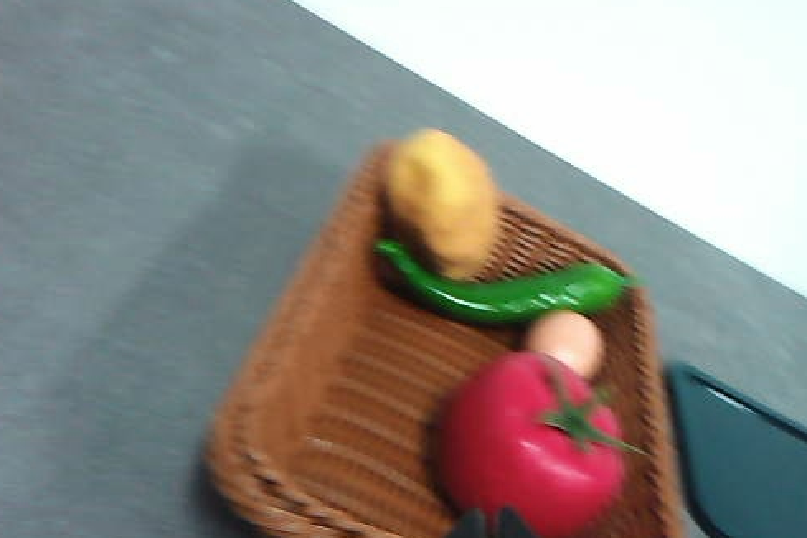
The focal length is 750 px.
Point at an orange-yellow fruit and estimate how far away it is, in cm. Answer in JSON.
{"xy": [441, 200], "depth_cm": 38.4}
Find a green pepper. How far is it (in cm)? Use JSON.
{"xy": [504, 296], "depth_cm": 43.8}
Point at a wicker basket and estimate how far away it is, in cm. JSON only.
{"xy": [306, 433], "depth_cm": 32.6}
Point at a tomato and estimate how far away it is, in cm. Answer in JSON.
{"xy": [528, 443], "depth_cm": 30.0}
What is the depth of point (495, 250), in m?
0.476
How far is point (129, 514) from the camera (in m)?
0.271
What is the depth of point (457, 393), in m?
0.330
